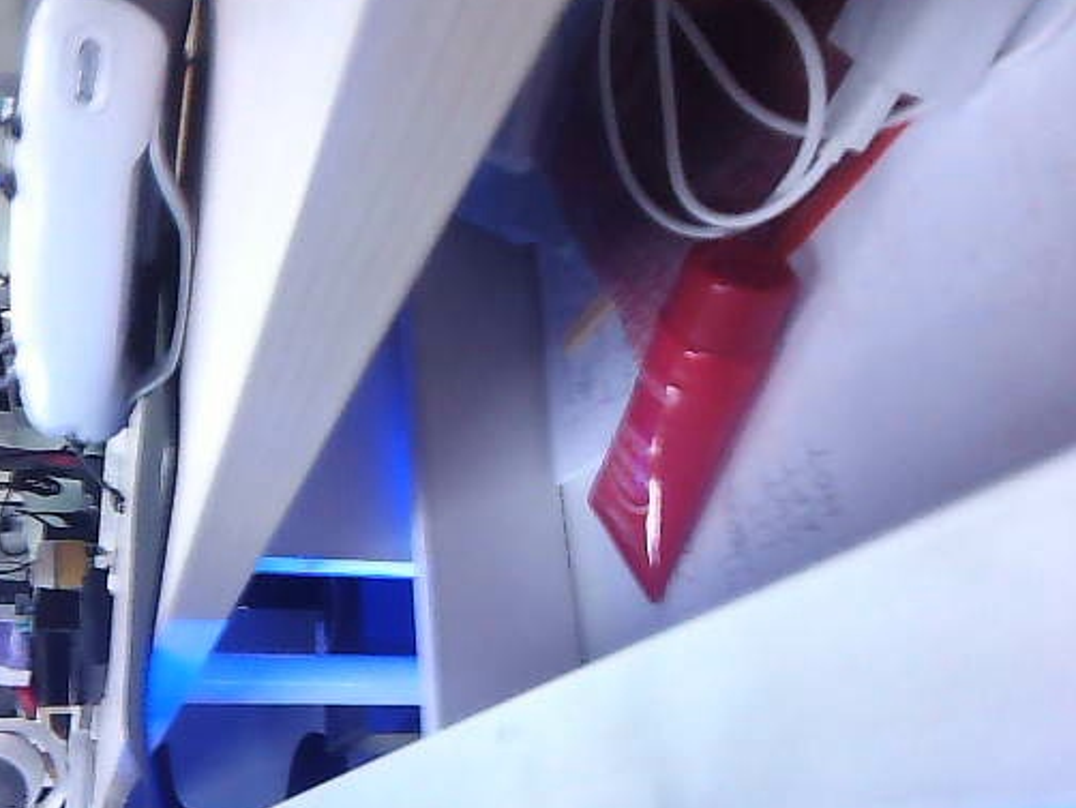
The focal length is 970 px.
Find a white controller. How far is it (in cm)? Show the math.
Location: (88, 106)
Endpoints: (11, 206), (133, 218)
Size in the image = sqrt((133 - 11)^2 + (218 - 206)^2) = 123 px
Actual size ≈ 3.9 cm
Distance from the camera = focal length * actual size / size in the image = 970 * 3.9 / 123 = 30.8 cm
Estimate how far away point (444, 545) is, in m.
0.40
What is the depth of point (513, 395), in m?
0.44
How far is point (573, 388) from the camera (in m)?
0.42
